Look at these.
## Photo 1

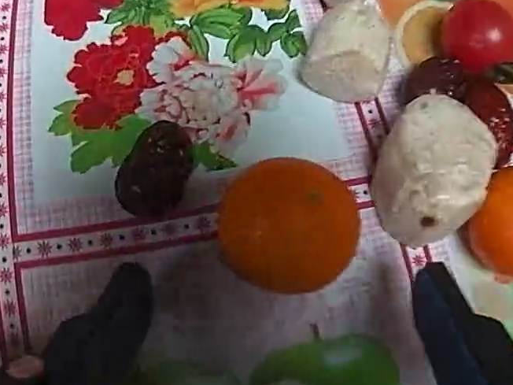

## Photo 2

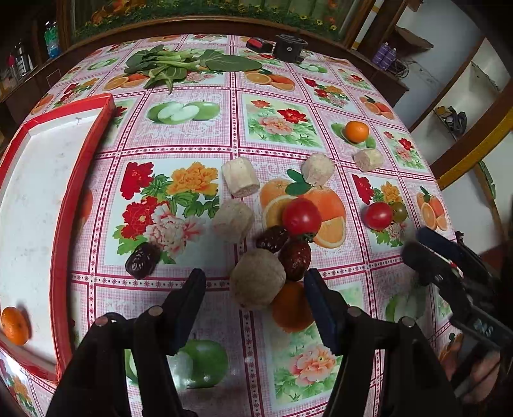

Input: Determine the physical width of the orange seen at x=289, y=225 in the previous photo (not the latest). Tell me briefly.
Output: Somewhere near 35 millimeters.
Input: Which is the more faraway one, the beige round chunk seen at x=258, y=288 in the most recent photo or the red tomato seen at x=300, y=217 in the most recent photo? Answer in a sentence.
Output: The red tomato, it's more distant.
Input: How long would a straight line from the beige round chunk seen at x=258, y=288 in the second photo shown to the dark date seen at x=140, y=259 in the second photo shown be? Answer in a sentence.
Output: That's roughly 79 millimeters.
